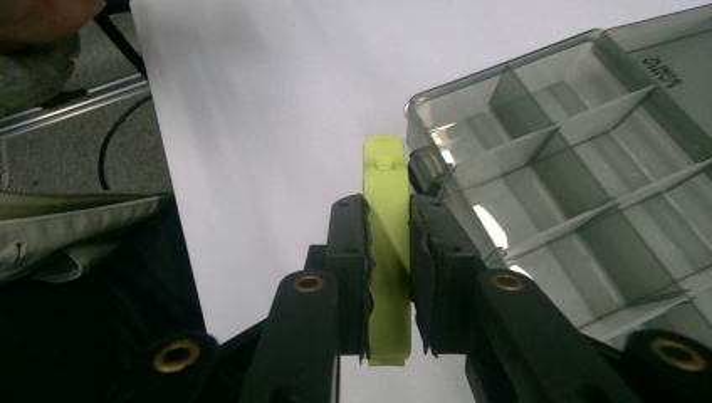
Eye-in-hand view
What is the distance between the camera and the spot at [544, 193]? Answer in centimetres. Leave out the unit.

22.0

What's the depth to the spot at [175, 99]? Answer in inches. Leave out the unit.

10.5

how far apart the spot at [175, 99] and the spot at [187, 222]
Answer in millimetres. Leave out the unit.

100

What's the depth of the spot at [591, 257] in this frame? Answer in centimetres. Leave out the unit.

20.2

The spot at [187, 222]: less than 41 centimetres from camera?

yes

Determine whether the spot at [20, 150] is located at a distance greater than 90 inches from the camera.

no

